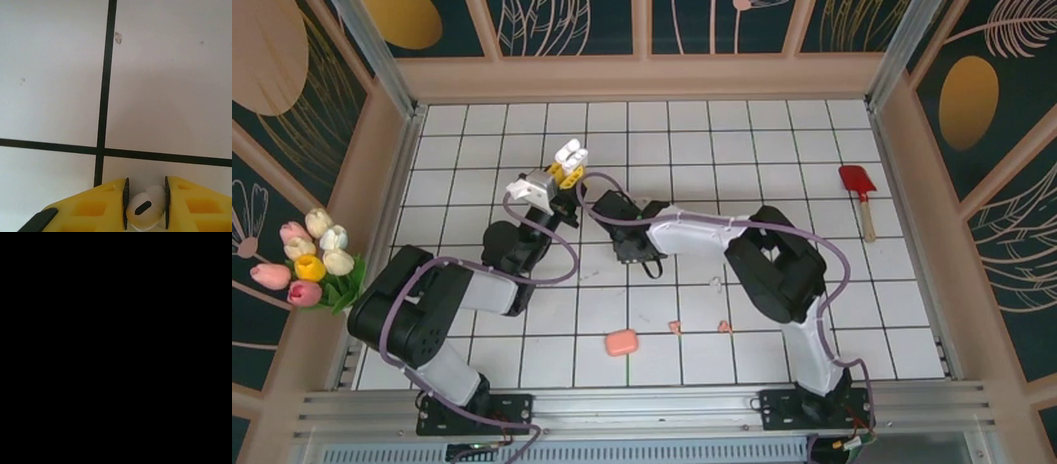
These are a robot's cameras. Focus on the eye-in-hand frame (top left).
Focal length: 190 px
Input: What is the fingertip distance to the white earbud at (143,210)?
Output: 15 millimeters
